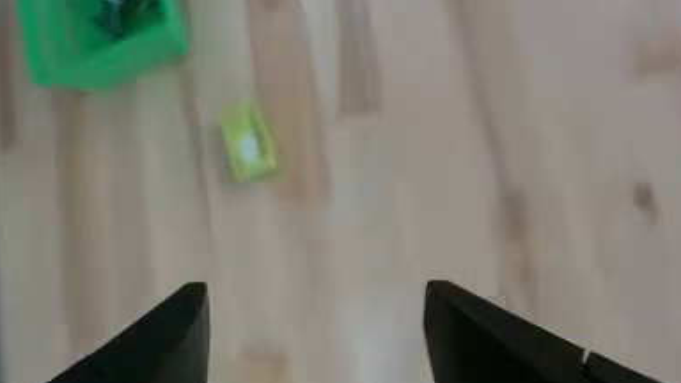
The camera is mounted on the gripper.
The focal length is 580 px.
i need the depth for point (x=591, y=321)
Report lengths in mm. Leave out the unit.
330
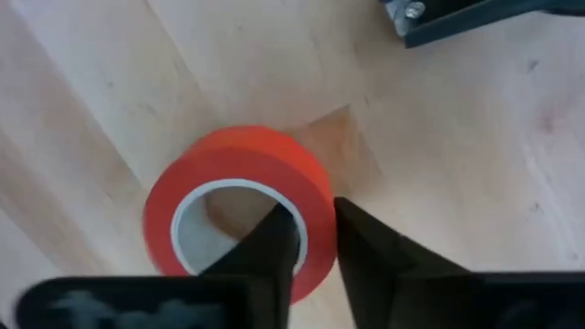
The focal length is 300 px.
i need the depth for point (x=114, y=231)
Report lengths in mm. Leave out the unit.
139
